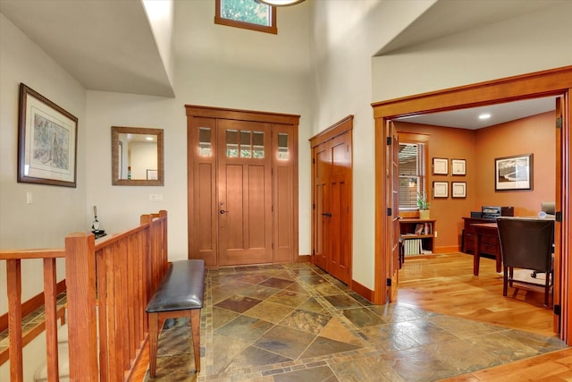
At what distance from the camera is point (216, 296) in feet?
10.5

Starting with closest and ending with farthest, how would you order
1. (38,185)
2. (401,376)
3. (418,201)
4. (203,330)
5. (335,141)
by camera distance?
(401,376), (203,330), (38,185), (335,141), (418,201)

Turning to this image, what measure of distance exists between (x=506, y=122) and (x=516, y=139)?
409 mm

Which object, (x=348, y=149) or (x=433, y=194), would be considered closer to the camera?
(x=348, y=149)

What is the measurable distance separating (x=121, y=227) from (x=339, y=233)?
3267 millimetres

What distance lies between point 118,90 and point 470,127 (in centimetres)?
678

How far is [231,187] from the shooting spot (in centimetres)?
450

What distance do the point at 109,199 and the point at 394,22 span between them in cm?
438

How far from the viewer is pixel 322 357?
2021 millimetres

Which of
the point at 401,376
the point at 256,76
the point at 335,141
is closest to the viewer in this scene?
the point at 401,376

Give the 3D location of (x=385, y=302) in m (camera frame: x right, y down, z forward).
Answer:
(1.12, 1.26, 2.99)

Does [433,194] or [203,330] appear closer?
[203,330]

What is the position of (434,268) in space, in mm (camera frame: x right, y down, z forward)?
(2480, 1296, 4422)

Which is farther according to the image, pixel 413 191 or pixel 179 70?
pixel 413 191

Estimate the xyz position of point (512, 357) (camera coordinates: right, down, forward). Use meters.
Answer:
(1.72, 1.26, 2.02)

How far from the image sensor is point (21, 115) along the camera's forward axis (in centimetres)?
258

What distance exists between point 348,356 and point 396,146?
8.23 ft

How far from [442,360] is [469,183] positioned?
512cm

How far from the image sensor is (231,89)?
14.7 feet

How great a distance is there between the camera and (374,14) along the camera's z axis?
9.64 ft

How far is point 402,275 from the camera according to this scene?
404cm

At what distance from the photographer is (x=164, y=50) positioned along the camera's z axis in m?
3.27

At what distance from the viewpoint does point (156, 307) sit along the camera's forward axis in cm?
178
